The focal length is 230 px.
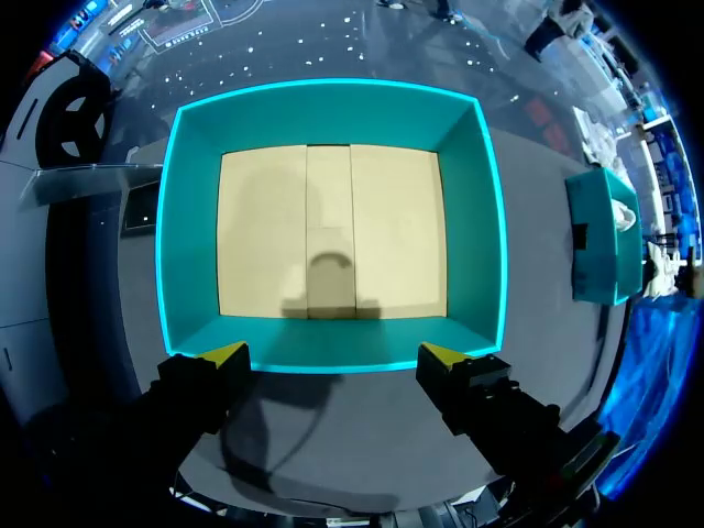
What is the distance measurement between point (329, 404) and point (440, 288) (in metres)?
0.262

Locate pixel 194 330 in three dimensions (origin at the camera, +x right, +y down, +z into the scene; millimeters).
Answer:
(-194, 87, 247)

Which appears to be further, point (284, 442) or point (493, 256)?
point (284, 442)

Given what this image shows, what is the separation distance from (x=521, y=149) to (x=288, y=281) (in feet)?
1.751

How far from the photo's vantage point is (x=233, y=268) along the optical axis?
0.326m

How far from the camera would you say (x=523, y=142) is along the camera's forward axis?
34.4 centimetres

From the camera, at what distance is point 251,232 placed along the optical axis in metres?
0.326

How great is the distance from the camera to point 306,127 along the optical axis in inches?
10.94

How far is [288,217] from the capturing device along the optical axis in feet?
1.074

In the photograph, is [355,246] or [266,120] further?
[355,246]

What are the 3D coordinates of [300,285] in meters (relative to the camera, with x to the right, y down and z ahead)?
(-0.062, 0.032, 0.329)

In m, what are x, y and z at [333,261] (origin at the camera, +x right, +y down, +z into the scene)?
(-0.015, -0.003, 0.331)

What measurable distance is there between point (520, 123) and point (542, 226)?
0.242 m

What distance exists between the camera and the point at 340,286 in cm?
33.1

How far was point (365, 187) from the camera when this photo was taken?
1.085 feet

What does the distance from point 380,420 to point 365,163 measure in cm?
43.2

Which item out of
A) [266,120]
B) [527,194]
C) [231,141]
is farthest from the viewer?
[527,194]

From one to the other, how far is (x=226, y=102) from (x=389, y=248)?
296 millimetres

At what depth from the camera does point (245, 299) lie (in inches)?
12.88

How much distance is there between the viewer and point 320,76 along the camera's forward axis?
325 mm

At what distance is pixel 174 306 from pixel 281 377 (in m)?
0.205

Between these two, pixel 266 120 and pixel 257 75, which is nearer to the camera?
pixel 266 120

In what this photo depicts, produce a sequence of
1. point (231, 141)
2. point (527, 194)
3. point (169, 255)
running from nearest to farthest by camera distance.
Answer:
point (169, 255), point (231, 141), point (527, 194)
